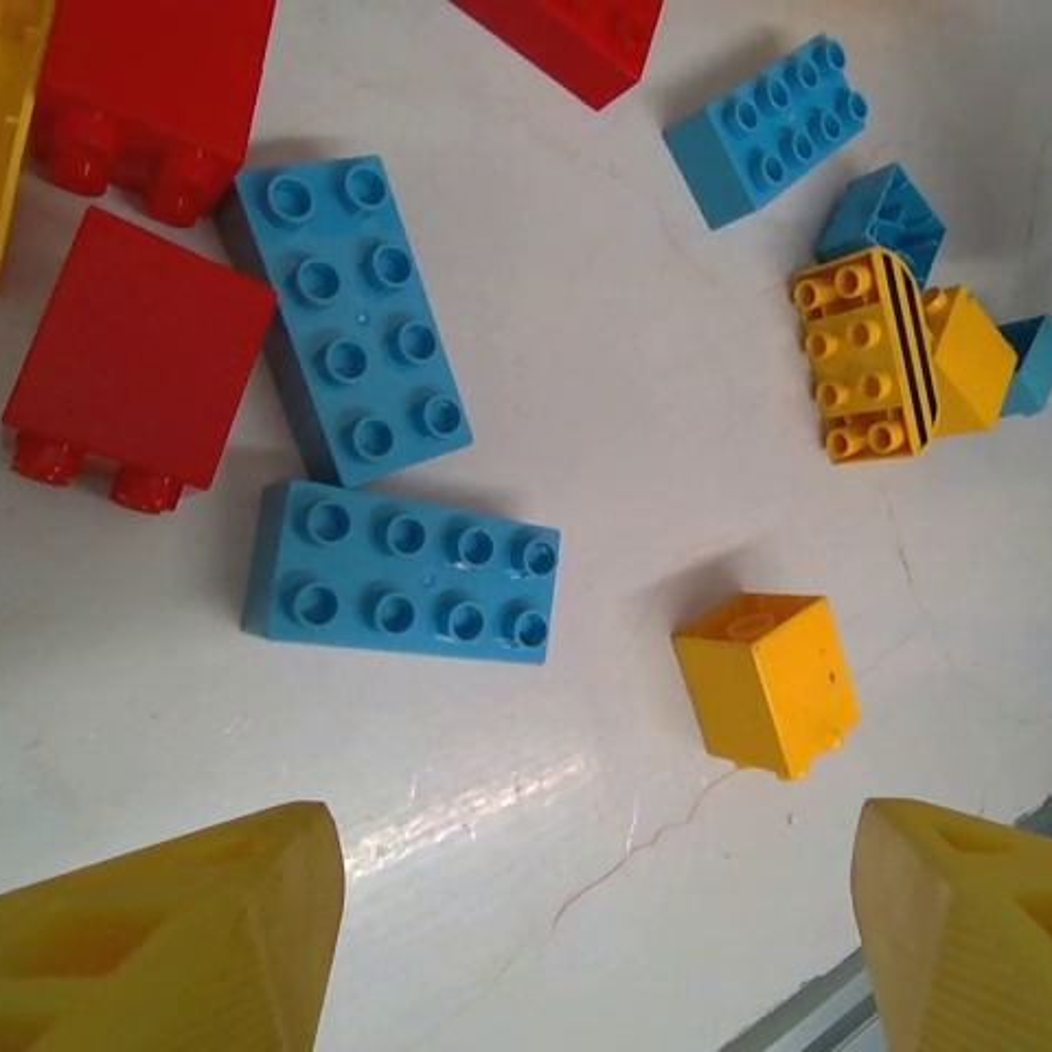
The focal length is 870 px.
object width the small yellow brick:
4 centimeters
